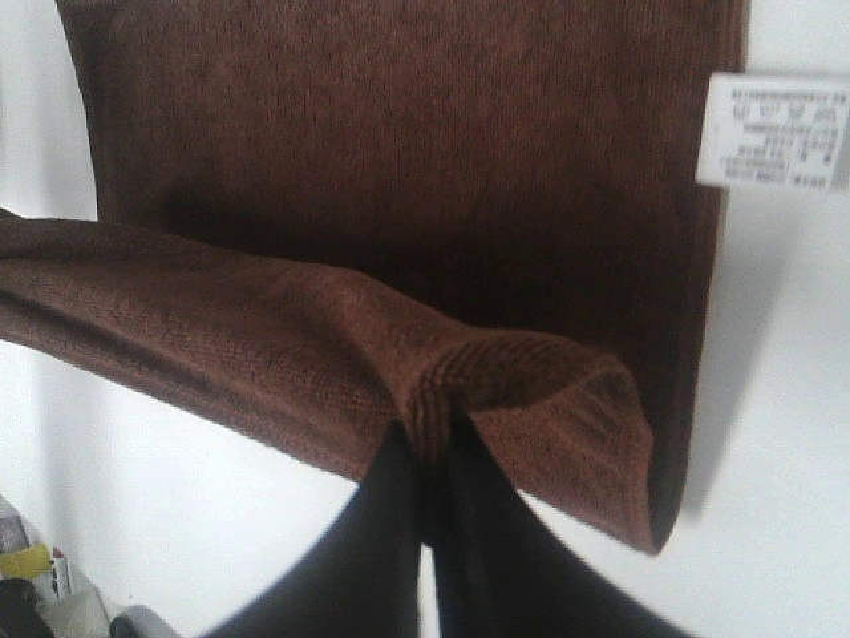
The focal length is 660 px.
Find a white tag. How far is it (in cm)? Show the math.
Position in the image: (774, 129)
Edge pixels: (771, 186), (777, 74)
Span in the image = sqrt((777 - 771)**2 + (186 - 74)**2) = 112 px
Real span ~ 2.5 cm
Depth = focal length * real span / span in the image = 660 * 2.5 / 112 = 14.7 cm
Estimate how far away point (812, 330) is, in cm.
15.4
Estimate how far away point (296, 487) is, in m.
0.28
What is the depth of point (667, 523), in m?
0.18
